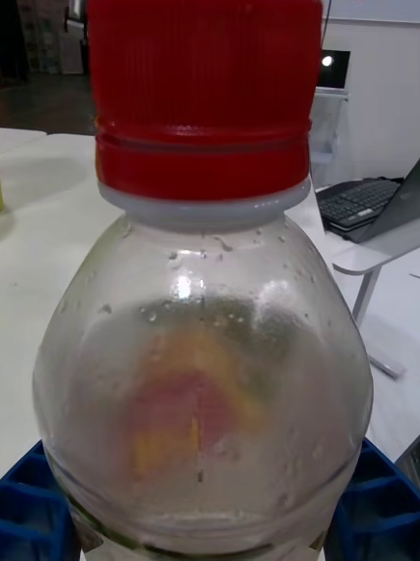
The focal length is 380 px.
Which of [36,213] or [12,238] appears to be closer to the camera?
[12,238]

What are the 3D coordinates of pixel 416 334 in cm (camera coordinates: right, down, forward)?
(90.3, 23.7, 165.4)

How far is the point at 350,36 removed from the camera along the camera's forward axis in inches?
86.42

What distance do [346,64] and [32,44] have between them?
17.813 feet

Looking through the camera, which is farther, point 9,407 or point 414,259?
point 414,259

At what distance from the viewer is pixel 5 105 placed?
453.1 cm

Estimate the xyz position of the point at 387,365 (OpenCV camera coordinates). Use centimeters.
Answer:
(69.1, 33.1, 147.2)

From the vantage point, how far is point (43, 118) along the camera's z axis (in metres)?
4.121

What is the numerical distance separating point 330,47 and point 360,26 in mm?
182

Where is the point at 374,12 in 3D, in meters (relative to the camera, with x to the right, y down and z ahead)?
(0.907, -1.483, 2.104)

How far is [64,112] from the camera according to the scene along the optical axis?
438.1 cm

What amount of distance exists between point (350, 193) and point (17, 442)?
3.488 feet

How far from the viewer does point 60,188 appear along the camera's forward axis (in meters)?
0.584

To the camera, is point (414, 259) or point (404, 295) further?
point (414, 259)

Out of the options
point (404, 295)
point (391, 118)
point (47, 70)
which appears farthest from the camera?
point (47, 70)

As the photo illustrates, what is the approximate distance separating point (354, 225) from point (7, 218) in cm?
76.0

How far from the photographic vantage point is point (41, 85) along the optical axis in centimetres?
574.1

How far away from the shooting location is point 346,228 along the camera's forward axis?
3.024 feet

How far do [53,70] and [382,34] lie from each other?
18.009 ft

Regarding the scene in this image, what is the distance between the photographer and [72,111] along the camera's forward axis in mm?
4450

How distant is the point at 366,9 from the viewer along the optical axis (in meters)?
2.099

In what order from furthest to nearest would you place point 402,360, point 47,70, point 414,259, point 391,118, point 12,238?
point 47,70, point 391,118, point 414,259, point 402,360, point 12,238

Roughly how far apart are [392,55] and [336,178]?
748 millimetres
